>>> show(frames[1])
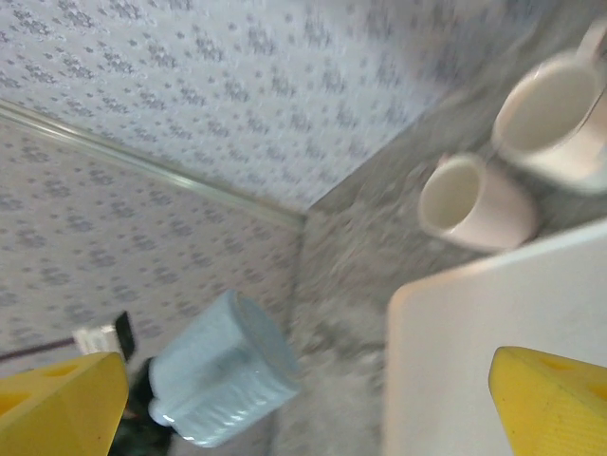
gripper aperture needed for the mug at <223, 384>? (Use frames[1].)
about 10.7cm

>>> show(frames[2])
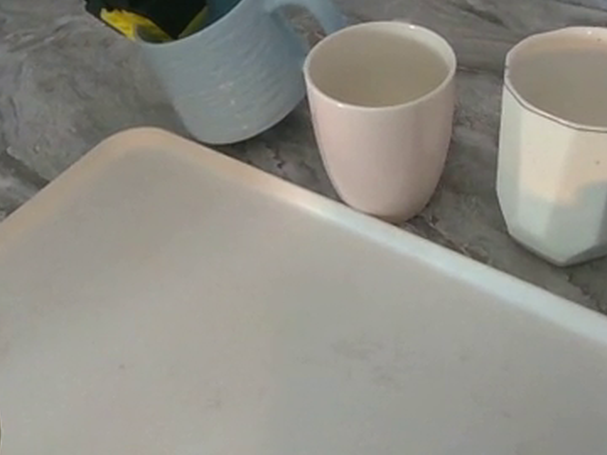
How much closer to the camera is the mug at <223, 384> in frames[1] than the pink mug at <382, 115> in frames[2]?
6.4cm

